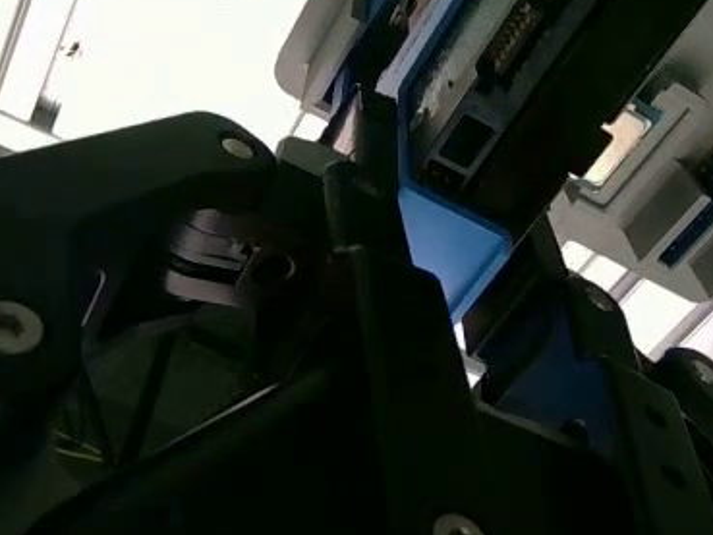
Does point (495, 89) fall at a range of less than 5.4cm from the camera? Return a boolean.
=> false
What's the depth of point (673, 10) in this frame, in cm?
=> 10.6cm
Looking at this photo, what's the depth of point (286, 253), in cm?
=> 11.2cm
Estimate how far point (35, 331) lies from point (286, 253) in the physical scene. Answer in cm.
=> 4.5cm
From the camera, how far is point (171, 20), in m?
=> 0.263m
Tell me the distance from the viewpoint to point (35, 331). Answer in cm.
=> 7.2cm
